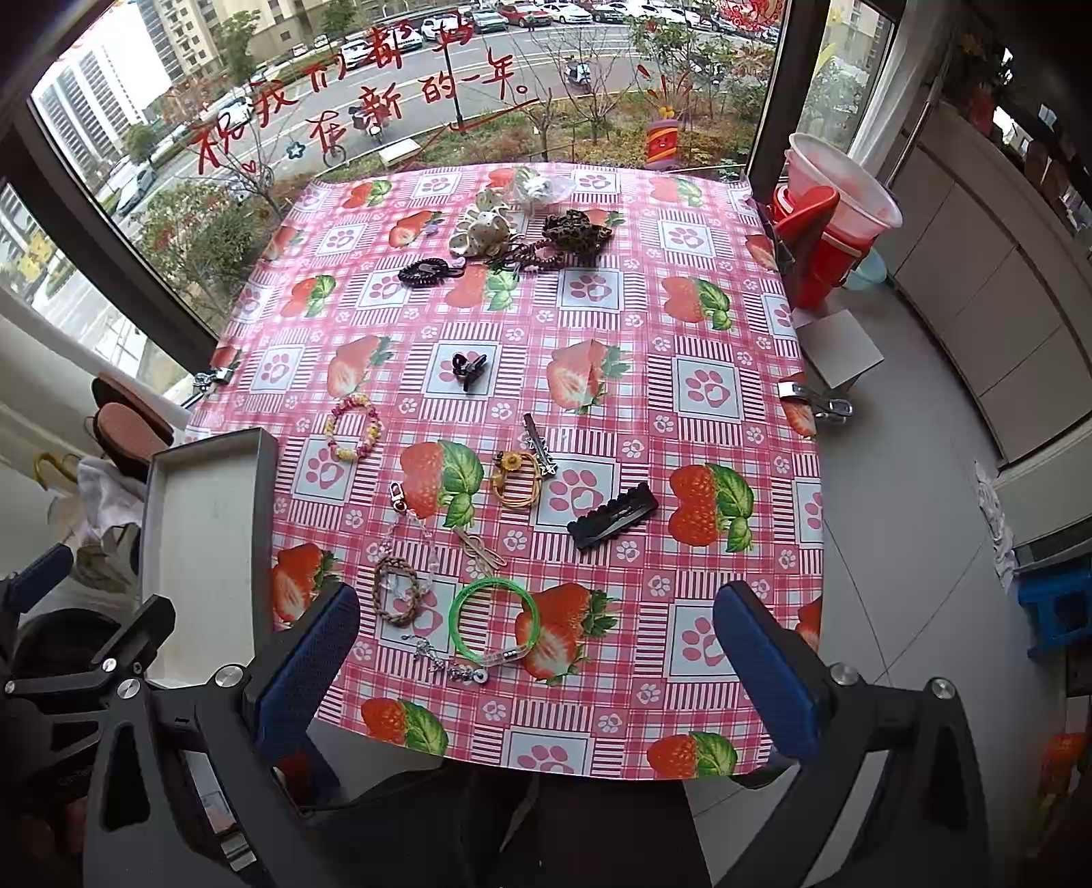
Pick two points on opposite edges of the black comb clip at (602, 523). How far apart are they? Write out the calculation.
Actual size ≈ 8.3 cm
Edges: (572, 541), (653, 495)
Size in the image = √((653 - 572)² + (541 - 495)²) = 93 px
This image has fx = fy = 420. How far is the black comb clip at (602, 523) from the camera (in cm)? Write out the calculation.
Depth = focal length × actual size / size in the image = 420 × 8.3 / 93 = 37.5 cm
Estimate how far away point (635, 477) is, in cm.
38.0
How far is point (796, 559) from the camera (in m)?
0.343
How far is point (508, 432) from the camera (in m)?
0.403
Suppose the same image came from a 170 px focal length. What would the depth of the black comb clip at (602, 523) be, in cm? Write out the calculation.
Depth = focal length × actual size / size in the image = 170 × 8.3 / 93 = 15.2 cm
